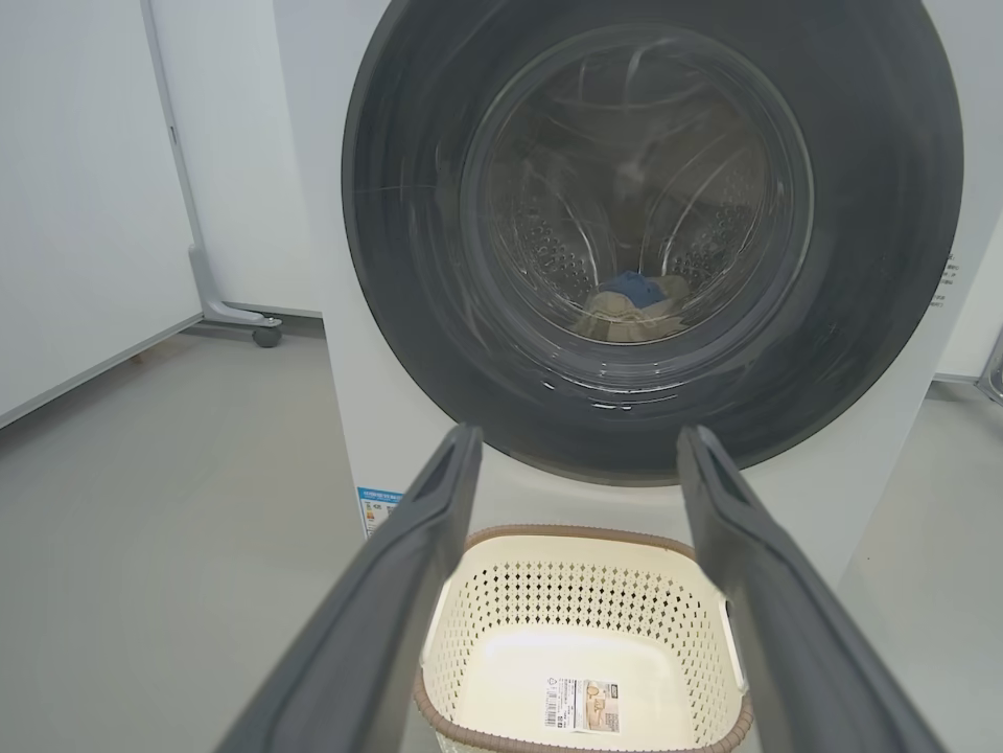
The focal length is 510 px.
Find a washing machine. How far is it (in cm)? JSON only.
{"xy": [779, 150], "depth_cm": 40.2}
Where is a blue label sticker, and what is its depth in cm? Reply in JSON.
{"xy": [371, 498], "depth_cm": 60.3}
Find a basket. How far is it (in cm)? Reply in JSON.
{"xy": [580, 660], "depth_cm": 56.3}
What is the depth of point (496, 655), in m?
0.563
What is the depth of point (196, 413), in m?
0.940
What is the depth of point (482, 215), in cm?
45.3
